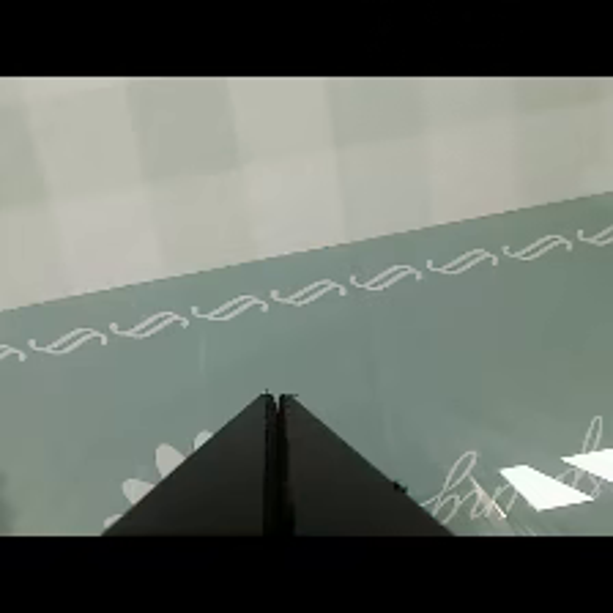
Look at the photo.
camera range to point (212, 414) = 290 mm
3D dist point (603, 176) to point (414, 389) = 123 mm
true distance point (116, 496) to point (209, 387) = 66 mm
point (212, 414)–point (99, 250) distance = 86 mm
sensor-to-point (209, 387) distance = 287 mm
distance from camera to point (116, 496) = 295 mm
